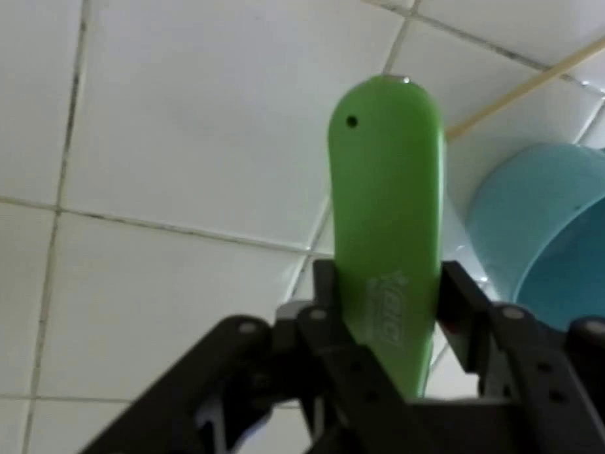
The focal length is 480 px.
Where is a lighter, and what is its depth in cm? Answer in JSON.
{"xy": [386, 190], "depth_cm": 14.0}
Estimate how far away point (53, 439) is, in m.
0.268
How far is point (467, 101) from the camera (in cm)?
21.2
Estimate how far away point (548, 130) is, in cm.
23.1
